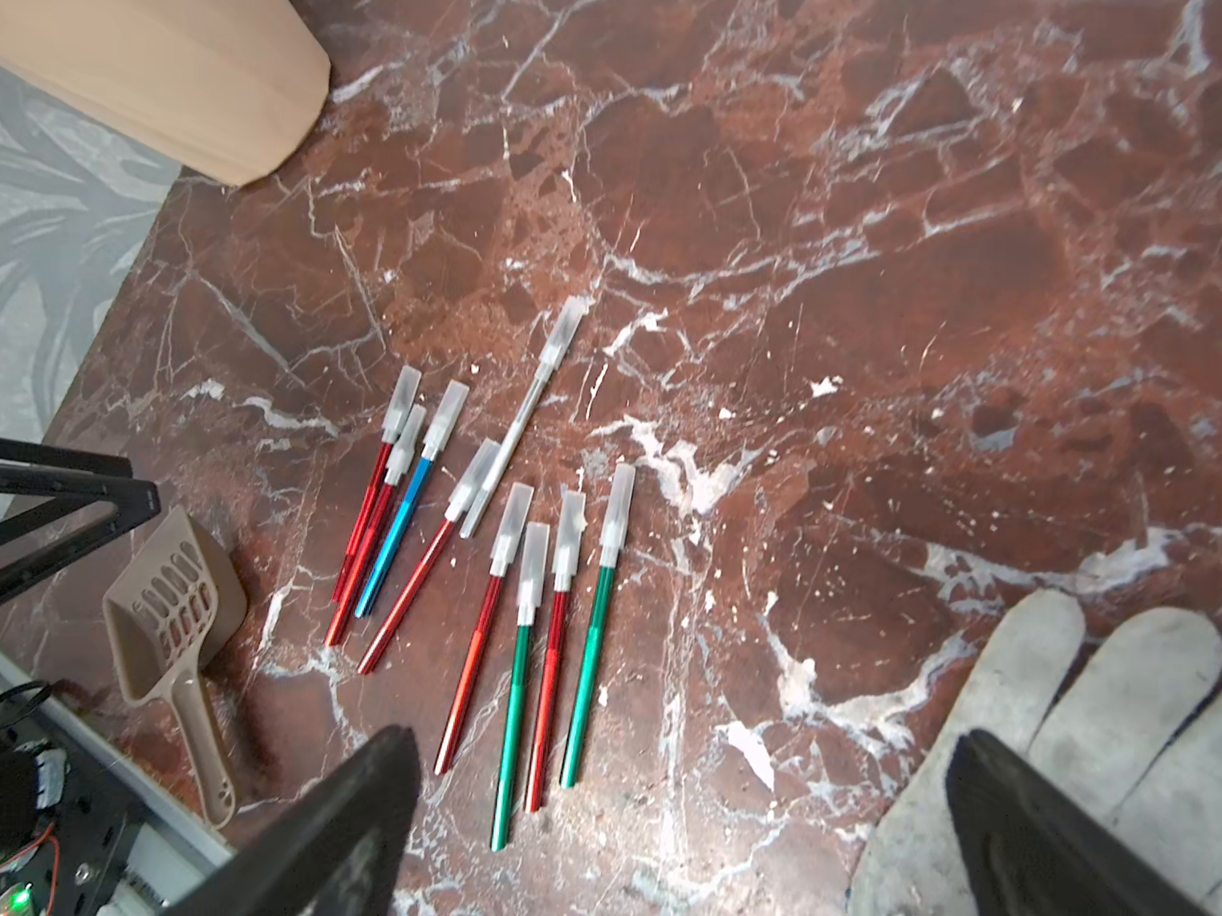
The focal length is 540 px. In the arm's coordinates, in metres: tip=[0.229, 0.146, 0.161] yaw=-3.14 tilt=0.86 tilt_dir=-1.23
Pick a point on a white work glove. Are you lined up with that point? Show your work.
White work glove: at (1134, 750)
Going straight down, the gripper lands at: (809, 688)
Offset right in the image ≈ 0.111 m
Offset up in the image ≈ -0.015 m
Image right, in the arm's axes = (cos(yaw), sin(yaw)) = (cos(-3.14), sin(-3.14)) = (-1.000, -0.002)
Image up, in the arm's axes = (-sin(yaw), cos(yaw)) = (0.002, -1.000)
Move = offset right × image right + offset up × image up = 0.111 × (-1.000, -0.002) + (-0.015) × (0.002, -1.000) = (-0.111, 0.015) m
Goal = tip + move = (0.229, 0.146) + (-0.111, 0.015) = (0.118, 0.161) m
Length of the move = √((-0.111)² + 0.015²) = 0.112 m
Lined up (within 0.02 m)? 0.112 ≥ 0.02, so no
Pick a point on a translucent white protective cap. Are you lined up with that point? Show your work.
Translucent white protective cap: at (617, 508)
Going straight down, the gripper lands at: (809, 688)
Offset right in the image ≈ -0.089 m
Offset up in the image ≈ 0.077 m
Image right, in the arm's axes = (cos(yaw), sin(yaw)) = (cos(-3.14), sin(-3.14)) = (-1.000, -0.002)
Image up, in the arm's axes = (-sin(yaw), cos(yaw)) = (0.002, -1.000)
Move = offset right × image right + offset up × image up = -0.089 × (-1.000, -0.002) + 0.077 × (0.002, -1.000) = (0.089, -0.077) m
Goal = tip + move = (0.229, 0.146) + (0.089, -0.077) = (0.318, 0.069) m
Length of the move = √(0.089² + (-0.077)²) = 0.118 m
Lined up (within 0.02 m)? 0.118 ≥ 0.02, so no
